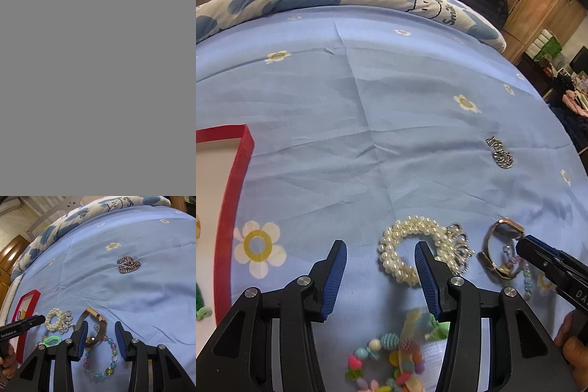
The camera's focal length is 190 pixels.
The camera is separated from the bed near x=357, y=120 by 18.4 centimetres.
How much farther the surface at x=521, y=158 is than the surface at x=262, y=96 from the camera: 9.6 centimetres.
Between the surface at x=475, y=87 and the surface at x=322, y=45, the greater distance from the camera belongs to the surface at x=475, y=87.
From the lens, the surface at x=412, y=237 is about 14.9 centimetres away.
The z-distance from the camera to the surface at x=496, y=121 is 27.9 centimetres.
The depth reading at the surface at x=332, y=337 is 9.9 centimetres.
